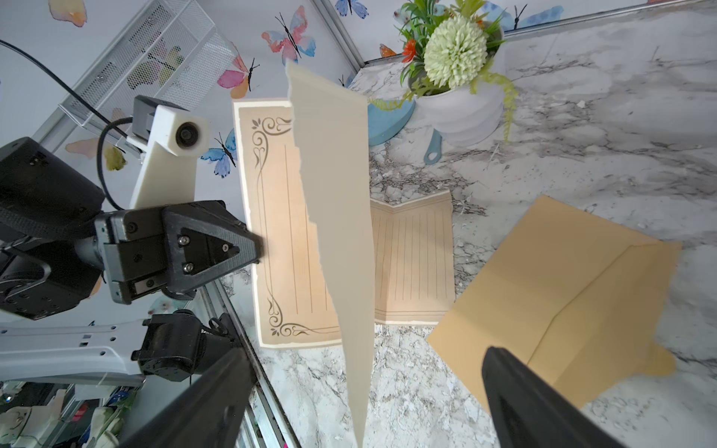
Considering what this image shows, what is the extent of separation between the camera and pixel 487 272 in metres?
0.302

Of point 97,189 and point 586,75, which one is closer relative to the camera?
point 97,189

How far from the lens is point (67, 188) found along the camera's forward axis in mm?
189

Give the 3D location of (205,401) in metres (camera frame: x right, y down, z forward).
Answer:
(-0.046, 0.050, 0.075)

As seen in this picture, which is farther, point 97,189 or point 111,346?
point 111,346

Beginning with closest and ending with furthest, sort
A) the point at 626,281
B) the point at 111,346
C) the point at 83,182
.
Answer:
the point at 83,182 → the point at 626,281 → the point at 111,346

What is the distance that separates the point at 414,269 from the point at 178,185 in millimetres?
287

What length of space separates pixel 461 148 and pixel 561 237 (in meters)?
0.194

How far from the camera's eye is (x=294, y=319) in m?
0.190

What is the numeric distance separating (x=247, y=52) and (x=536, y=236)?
733 mm

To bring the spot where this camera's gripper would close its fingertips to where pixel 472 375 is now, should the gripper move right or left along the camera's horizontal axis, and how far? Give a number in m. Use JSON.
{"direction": "right", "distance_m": 0.118}

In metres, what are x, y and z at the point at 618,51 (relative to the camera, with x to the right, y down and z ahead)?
(0.348, -0.215, 0.337)

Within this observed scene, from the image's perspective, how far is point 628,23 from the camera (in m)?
0.348

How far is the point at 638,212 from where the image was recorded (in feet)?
0.821

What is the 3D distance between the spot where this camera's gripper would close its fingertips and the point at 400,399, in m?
0.248

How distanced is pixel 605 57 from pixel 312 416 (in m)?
0.612

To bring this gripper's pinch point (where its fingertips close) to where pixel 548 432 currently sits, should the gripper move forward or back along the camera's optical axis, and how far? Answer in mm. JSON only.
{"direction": "back", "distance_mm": 27}

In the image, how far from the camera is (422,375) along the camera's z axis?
0.291 metres

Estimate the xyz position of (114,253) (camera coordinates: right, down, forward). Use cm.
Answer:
(-16.3, 1.9, 16.6)

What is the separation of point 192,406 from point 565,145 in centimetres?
42.1

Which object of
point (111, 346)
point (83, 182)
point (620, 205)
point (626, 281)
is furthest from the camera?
point (111, 346)

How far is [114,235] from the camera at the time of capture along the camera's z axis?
16.5cm

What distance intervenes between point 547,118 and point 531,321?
0.262m

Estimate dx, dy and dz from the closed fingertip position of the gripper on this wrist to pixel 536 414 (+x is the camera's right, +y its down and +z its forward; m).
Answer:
(0.050, 0.002, -0.022)

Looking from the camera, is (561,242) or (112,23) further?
(112,23)

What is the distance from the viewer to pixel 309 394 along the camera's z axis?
362 mm

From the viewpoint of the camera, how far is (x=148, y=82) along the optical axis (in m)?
0.538
